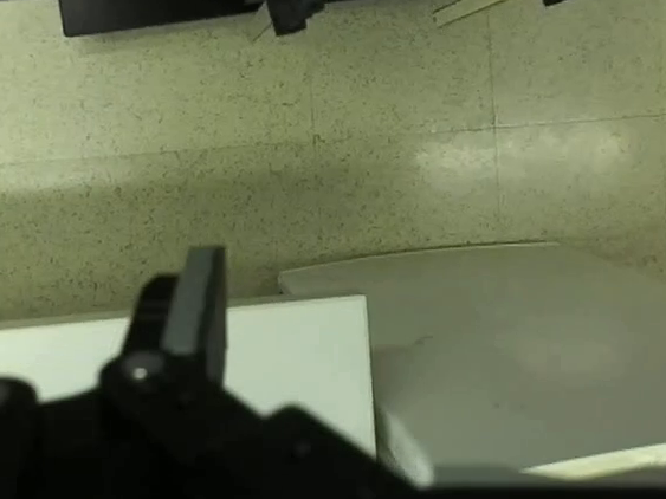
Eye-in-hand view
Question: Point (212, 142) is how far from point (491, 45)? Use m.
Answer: I'd say 0.524 m.

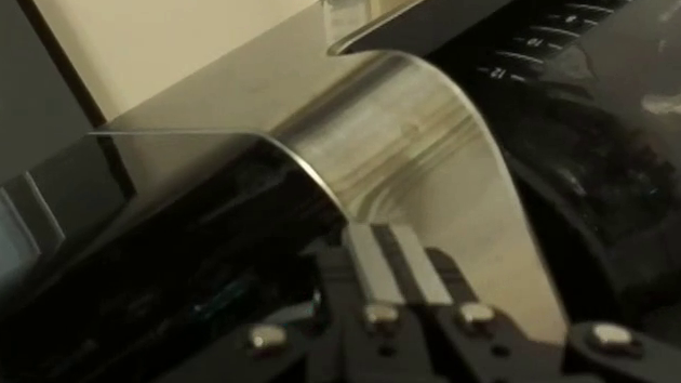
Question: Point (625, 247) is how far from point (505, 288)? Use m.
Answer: I'd say 0.068 m.

